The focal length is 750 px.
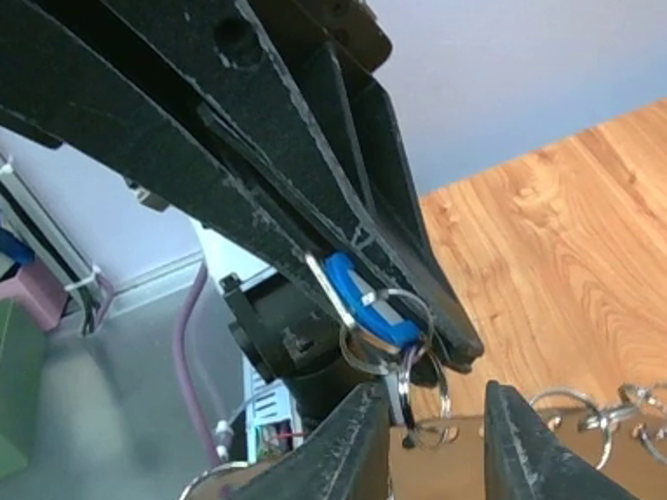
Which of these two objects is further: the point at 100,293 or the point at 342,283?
the point at 100,293

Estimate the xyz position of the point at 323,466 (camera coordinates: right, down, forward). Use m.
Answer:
(-0.001, 0.029, 0.100)

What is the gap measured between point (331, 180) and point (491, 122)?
0.677 meters

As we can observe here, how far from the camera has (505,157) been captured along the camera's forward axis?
0.818 metres

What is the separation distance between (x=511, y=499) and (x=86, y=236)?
780 millimetres

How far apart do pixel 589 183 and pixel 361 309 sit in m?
0.588

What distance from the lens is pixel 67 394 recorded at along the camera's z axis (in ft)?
2.443

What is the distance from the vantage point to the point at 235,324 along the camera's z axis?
19.30 inches

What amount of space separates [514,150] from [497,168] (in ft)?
0.200

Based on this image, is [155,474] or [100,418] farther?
[100,418]

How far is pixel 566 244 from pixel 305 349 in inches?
10.75

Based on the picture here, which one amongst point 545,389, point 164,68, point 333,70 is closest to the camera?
point 164,68

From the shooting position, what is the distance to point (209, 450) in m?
0.603

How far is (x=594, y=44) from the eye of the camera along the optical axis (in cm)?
76.1

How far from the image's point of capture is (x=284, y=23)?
0.565 feet

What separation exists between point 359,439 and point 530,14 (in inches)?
27.82

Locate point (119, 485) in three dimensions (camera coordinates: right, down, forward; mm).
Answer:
(-171, 190, 615)

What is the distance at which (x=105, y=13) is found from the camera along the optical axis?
138 millimetres

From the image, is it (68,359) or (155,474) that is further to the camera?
(68,359)

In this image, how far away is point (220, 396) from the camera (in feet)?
2.149

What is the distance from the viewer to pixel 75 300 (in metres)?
0.864

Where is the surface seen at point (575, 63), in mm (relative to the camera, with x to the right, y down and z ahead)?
(253, -194, 769)

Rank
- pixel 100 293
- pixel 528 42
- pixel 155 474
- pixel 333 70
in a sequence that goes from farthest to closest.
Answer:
pixel 100 293, pixel 528 42, pixel 155 474, pixel 333 70
